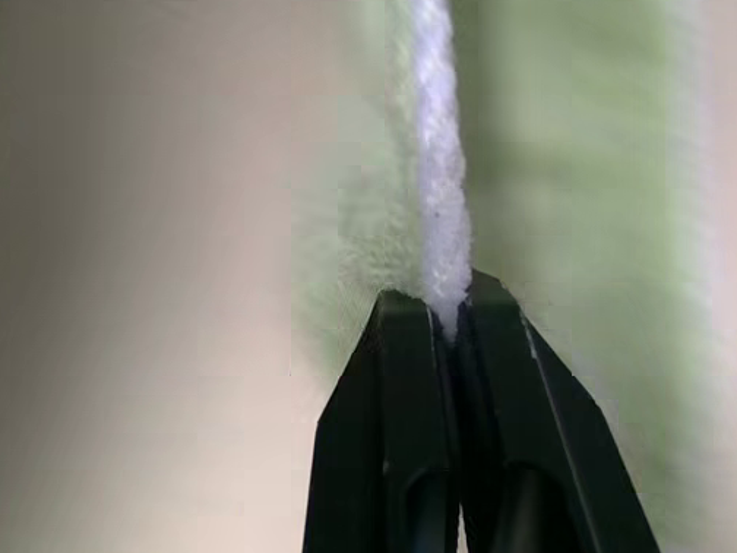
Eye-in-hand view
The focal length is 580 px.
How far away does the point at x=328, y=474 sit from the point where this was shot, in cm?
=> 6.1 centimeters
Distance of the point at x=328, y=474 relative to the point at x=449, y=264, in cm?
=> 3.5 centimeters
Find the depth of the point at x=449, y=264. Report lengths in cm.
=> 8.2 centimeters
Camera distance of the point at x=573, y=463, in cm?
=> 6.1 centimeters
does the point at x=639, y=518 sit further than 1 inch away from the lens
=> yes
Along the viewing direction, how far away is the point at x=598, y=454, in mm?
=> 62 millimeters
